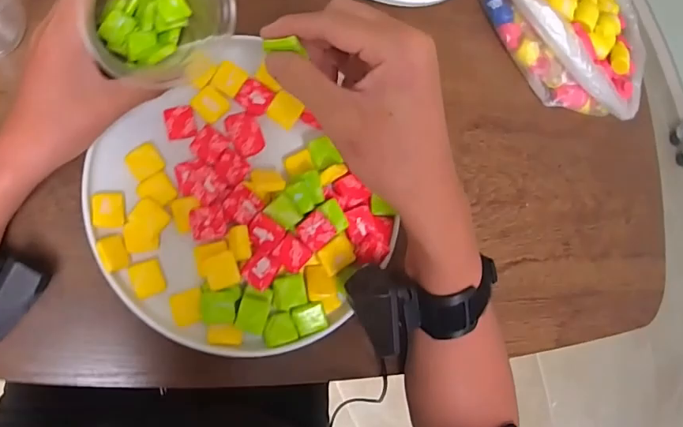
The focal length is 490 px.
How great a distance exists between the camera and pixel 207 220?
0.317 m

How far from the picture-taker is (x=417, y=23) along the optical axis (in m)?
0.433

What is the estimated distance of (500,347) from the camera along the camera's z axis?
353 mm

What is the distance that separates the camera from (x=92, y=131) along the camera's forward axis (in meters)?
0.272

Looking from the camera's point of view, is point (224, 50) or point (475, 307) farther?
point (224, 50)

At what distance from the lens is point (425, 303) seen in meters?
0.314

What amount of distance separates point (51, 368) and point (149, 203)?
1.041ft

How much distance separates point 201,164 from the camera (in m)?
0.324

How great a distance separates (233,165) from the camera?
0.335m

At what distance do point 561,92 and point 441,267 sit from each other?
0.296m

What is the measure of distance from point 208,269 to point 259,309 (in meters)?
0.045

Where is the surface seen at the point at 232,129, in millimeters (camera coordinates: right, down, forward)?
(-78, -61, 342)

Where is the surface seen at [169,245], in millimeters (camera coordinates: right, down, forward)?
(-117, 22, 318)

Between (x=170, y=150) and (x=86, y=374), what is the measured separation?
0.324 m

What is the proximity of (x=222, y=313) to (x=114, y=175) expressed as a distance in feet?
0.404

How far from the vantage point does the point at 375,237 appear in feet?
1.170

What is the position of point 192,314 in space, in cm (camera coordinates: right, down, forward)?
(-9.9, 6.9, 31.4)

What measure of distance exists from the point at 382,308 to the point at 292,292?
0.213 feet

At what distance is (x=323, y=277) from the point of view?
13.47 inches
